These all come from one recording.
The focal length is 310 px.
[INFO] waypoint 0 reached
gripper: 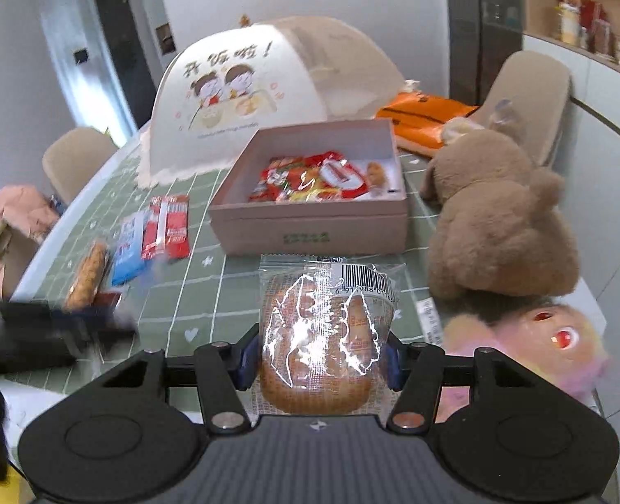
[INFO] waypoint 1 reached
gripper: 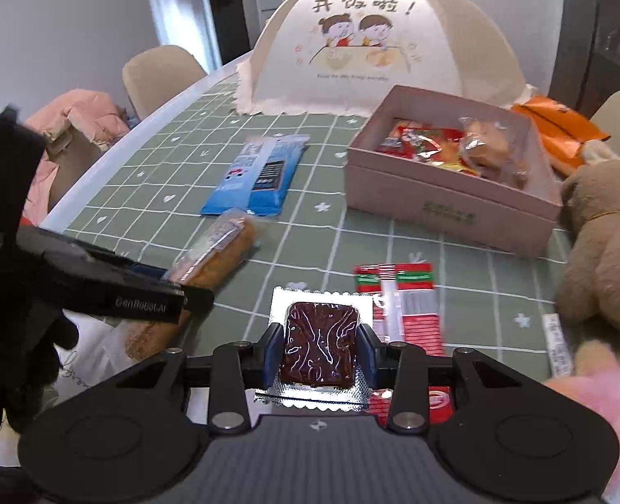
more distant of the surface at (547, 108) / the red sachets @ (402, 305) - The surface at (547, 108)
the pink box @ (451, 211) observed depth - 249 mm
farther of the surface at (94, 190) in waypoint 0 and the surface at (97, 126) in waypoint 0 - The surface at (97, 126) in waypoint 0
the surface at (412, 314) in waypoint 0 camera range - 252 mm
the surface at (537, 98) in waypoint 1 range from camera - 321 mm
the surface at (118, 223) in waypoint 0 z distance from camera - 455 mm
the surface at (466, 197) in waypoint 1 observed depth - 231 mm
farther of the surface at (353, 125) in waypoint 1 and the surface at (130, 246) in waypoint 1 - The surface at (353, 125) in waypoint 1
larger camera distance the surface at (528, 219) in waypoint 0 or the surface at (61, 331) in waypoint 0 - The surface at (528, 219) in waypoint 0
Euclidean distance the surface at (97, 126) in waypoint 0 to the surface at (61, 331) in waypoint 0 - 3064 mm
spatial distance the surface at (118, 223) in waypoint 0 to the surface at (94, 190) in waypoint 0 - 260 mm
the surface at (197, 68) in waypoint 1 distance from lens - 1064 mm
